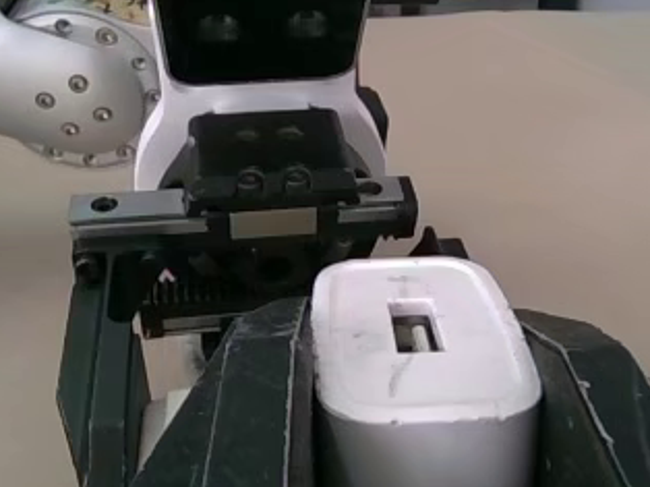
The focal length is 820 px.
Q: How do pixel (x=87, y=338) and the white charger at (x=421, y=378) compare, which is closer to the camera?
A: The white charger at (x=421, y=378) is closest.
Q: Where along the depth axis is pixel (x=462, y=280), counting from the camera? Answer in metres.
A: Roughly 0.096 metres.
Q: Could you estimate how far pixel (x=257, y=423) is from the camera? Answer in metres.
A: 0.067 metres or so.
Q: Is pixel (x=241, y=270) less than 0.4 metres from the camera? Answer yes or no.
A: yes
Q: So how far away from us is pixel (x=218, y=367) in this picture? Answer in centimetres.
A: About 7.5 centimetres.
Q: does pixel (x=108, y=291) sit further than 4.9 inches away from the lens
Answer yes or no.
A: yes
